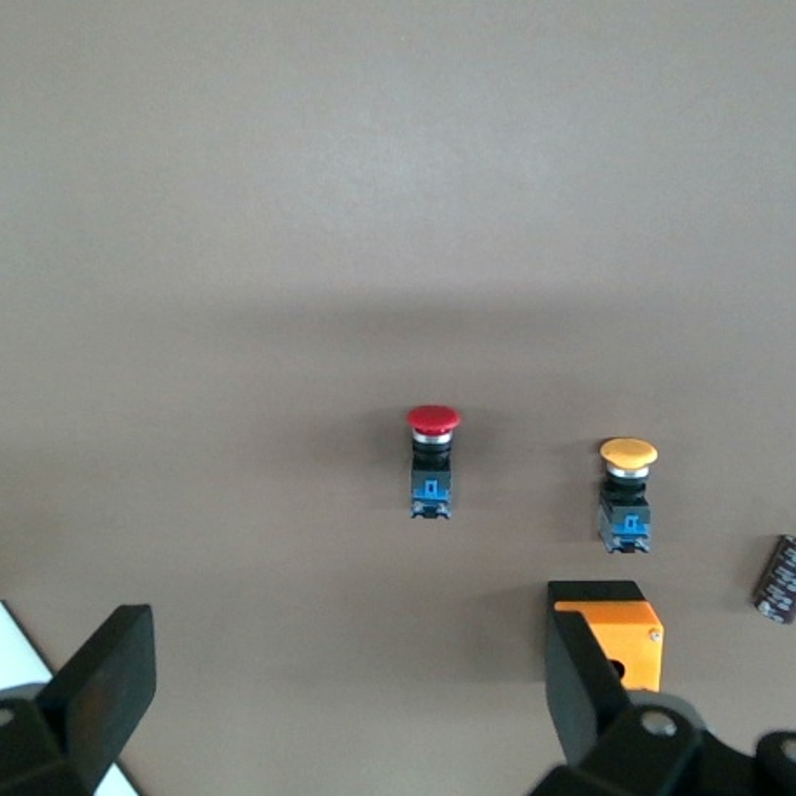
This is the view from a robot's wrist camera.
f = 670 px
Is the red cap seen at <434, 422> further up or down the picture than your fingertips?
up
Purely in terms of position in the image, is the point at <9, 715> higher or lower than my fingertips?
lower
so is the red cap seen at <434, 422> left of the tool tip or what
no
